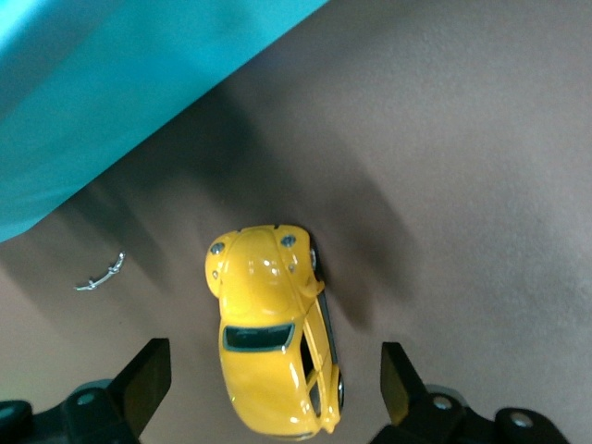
Measure how far the car near (264,277) sits above or below the gripper's centerline in the wrist view. Use inches. Tell me briefly. Just 1.7 in up.
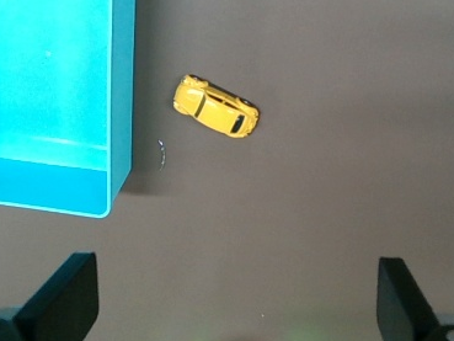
Measure how far the car near (228,113) sits above or below the gripper's centerline in the wrist view. Use inches. Tell me briefly. Just 0.5 in up.
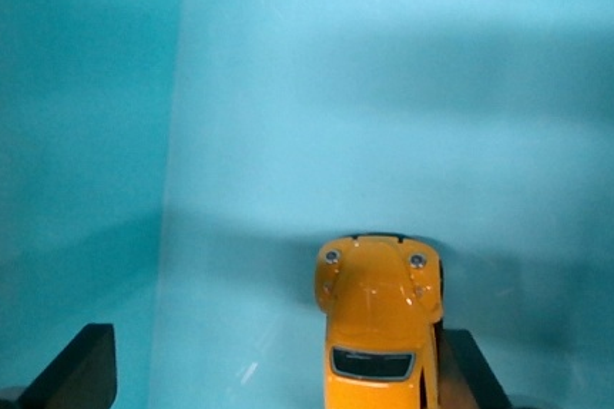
Measure how far the car near (376,280) sits above or below the gripper's centerline in the wrist view. Use inches. Tell me briefly. Just 0.5 in up.
